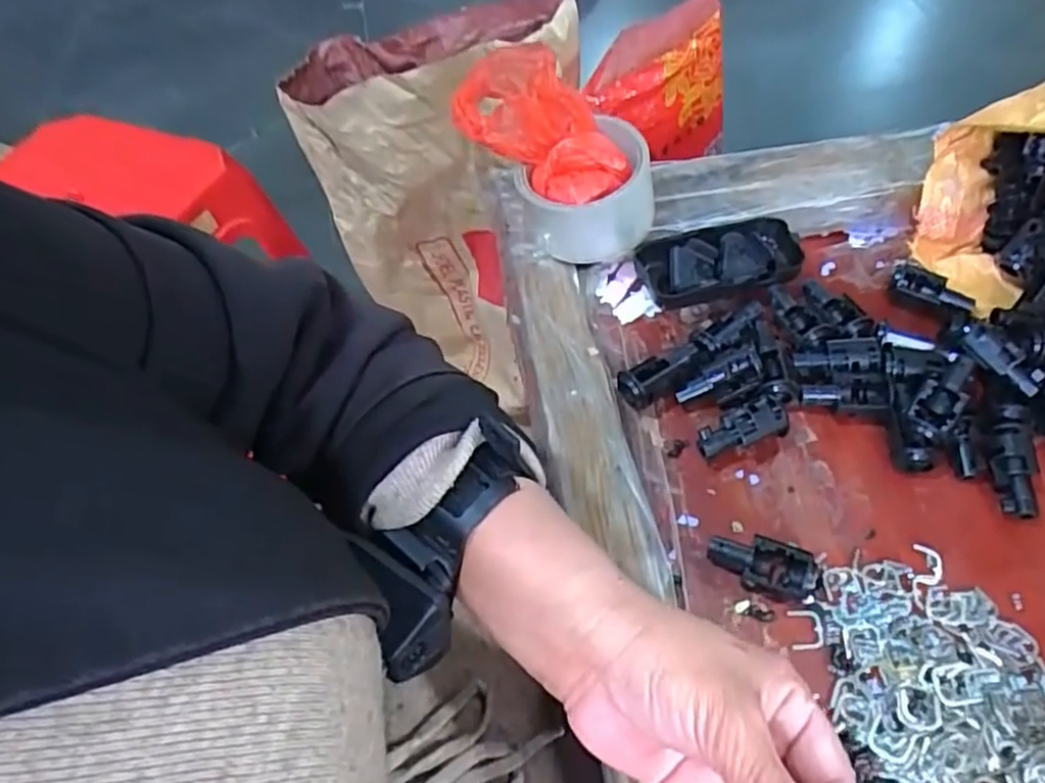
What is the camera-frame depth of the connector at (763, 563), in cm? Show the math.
Opposite edges: (706, 548), (821, 584)
Real span across the line of sight ≈ 6.2 cm
Span in the image = √((821 - 706)² + (584 - 548)²) = 121 px
Focal length ≈ 690 px
Distance from the camera = focal length · real span / span in the image = 690 · 6.2 / 121 = 35.4 cm
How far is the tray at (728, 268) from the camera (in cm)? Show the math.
Opposite edges: (642, 280), (798, 241)
Real span across the line of sight ≈ 10.8 cm
Span in the image = √((798 - 642)² + (280 - 241)²) = 161 px
Distance from the camera = focal length · real span / span in the image = 690 · 10.8 / 161 = 46.3 cm
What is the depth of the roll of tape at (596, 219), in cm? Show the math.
Opposite edges: (595, 115), (595, 263)
Real span across the line of sight ≈ 9.9 cm
Span in the image = 263 - 115 = 148 px
Distance from the camera = focal length · real span / span in the image = 690 · 9.9 / 148 = 46.2 cm
